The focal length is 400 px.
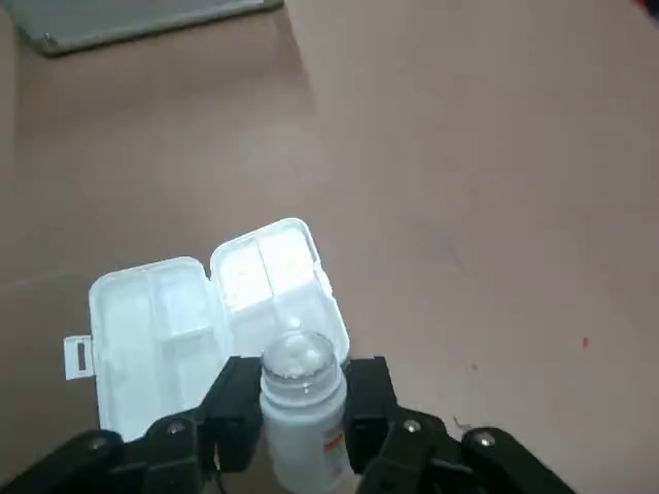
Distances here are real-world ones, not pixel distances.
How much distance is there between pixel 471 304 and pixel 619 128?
210 mm

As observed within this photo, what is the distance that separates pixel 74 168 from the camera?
33.6 cm

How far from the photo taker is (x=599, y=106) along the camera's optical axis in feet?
1.13

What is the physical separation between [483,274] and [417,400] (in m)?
0.10

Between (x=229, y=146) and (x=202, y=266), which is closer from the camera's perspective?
(x=202, y=266)

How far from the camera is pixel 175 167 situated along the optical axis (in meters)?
0.33

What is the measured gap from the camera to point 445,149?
0.33 metres

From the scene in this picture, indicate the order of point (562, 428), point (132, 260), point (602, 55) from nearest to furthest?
point (562, 428) < point (132, 260) < point (602, 55)

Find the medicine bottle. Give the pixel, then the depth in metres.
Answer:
[300,437], 0.121 metres

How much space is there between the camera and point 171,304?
270mm

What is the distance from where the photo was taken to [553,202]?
0.31m

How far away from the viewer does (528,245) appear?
294 millimetres

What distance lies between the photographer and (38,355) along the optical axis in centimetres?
27.3

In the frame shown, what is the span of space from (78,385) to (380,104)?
31.8 centimetres

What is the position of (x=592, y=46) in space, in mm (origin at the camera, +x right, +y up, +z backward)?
(244, 192, -371)

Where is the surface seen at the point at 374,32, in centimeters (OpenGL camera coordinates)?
(4.1, 21.5, -38.8)

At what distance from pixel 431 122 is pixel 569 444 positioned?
0.843 ft
